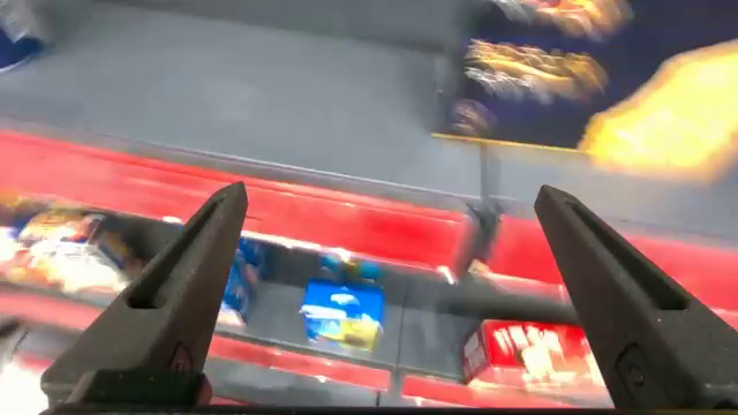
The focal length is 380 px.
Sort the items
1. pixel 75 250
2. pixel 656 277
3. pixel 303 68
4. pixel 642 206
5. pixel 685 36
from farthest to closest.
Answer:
pixel 75 250, pixel 303 68, pixel 642 206, pixel 685 36, pixel 656 277

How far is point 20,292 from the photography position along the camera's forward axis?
0.569 metres

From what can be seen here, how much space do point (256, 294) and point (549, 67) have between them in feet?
1.648

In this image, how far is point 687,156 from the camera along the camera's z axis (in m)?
0.218

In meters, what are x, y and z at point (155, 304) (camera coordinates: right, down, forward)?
(-0.044, 0.021, 0.079)

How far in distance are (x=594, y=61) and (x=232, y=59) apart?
0.228 metres

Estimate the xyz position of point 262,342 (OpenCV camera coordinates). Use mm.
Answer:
(-150, 195, 538)

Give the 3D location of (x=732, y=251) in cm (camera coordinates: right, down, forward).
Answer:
(19.4, 2.4, 19.8)

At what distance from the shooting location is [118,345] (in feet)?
0.219

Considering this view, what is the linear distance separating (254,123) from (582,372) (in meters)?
0.462

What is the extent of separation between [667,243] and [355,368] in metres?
0.436

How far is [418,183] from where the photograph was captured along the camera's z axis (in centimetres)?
21.3

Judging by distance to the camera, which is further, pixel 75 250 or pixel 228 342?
pixel 228 342

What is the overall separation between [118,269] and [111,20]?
0.335 meters

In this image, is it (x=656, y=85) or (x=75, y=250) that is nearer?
(x=656, y=85)

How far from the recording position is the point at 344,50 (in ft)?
0.922

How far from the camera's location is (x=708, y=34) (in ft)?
0.543

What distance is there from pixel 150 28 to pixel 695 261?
39.1cm

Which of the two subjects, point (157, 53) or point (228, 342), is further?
point (228, 342)

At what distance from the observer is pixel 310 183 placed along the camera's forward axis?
21.3 cm

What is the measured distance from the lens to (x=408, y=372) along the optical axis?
1.754ft

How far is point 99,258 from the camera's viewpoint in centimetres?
46.6

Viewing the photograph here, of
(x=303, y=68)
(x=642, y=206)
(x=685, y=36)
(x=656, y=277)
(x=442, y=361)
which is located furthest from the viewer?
(x=442, y=361)
